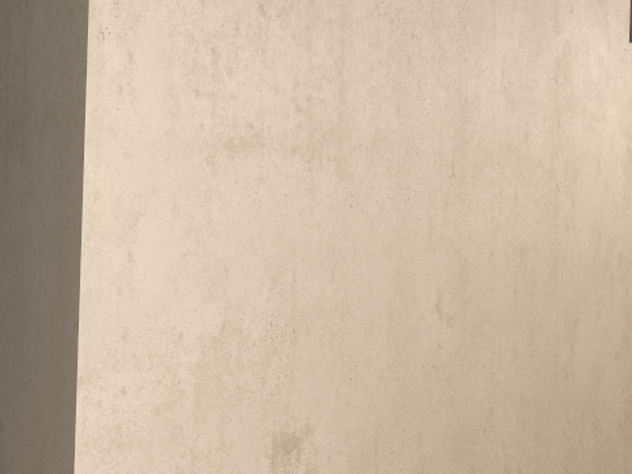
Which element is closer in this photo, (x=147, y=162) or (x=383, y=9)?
(x=147, y=162)

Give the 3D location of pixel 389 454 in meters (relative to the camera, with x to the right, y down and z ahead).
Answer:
(0.21, 0.64, 3.42)

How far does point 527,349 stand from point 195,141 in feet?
4.66

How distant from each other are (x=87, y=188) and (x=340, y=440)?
1063 mm

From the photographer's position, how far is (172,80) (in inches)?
115

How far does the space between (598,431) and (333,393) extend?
3.94 feet

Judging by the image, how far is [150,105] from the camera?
2.90 metres

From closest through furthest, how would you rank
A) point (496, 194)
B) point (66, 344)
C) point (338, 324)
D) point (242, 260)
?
point (66, 344) < point (242, 260) < point (338, 324) < point (496, 194)

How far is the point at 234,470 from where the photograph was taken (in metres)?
3.07

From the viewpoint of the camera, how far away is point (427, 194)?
11.5 feet

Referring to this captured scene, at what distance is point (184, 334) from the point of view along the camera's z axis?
2.97 meters

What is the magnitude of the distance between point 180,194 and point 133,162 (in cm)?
16

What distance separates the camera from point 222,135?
3.03 metres

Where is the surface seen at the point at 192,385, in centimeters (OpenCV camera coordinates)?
(-32, 38, 299)

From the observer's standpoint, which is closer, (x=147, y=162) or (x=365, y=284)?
(x=147, y=162)

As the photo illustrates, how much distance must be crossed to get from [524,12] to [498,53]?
19 cm

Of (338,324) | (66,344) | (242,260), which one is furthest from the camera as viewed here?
(338,324)

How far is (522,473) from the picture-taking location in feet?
12.4

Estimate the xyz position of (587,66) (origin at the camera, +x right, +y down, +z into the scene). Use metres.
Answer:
(0.92, -0.58, 3.96)

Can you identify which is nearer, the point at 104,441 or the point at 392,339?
the point at 104,441

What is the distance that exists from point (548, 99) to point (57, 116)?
5.58 ft

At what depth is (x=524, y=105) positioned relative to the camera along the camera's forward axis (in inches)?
148

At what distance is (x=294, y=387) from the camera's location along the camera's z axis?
3.20 metres
